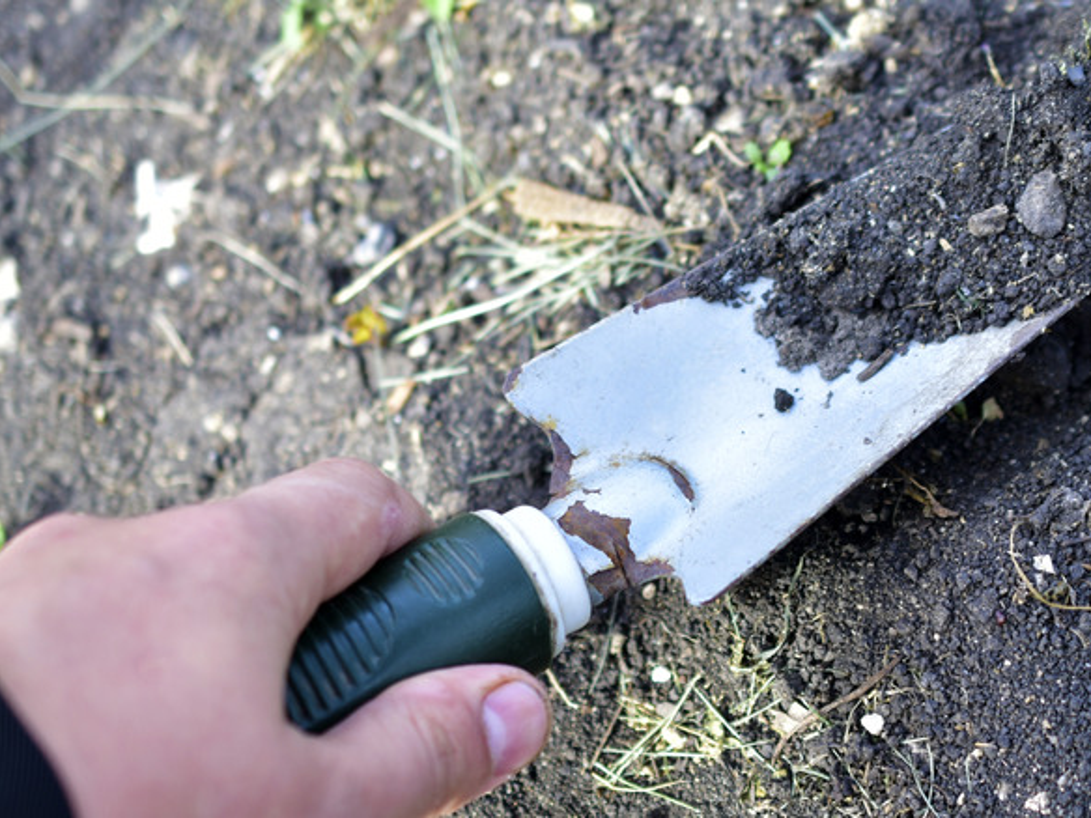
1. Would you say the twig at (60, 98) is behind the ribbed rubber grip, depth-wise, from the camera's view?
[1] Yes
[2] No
1
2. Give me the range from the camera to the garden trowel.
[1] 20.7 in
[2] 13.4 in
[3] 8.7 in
2
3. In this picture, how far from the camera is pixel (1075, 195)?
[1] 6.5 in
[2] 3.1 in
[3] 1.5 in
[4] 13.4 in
4
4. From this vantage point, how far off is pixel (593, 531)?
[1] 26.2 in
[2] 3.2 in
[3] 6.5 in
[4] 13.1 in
4
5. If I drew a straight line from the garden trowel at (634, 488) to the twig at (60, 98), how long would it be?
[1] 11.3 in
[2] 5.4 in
1
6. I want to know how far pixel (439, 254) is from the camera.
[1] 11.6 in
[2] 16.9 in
2
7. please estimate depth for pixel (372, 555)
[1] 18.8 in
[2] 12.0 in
2
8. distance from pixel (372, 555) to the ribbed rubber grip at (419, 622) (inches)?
0.7 in
